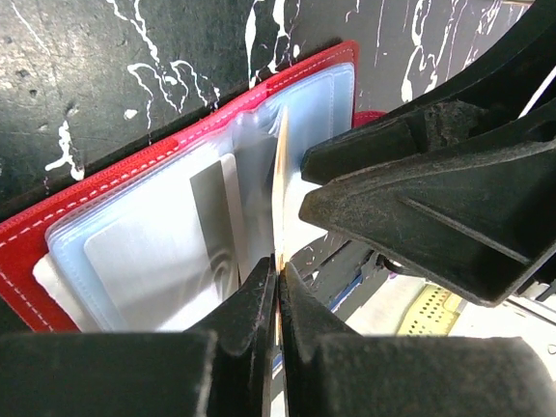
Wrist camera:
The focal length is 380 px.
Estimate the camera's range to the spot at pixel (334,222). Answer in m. I'd say 0.138 m.
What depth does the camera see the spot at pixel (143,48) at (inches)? Depth: 3.8 in.
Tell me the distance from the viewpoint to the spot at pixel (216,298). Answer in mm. The camera is 153 mm from the spot at pixel (216,298).
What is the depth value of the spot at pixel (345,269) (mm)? Roughly 315 mm.
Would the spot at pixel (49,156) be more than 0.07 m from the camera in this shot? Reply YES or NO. YES.
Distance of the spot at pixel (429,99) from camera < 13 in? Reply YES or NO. YES.
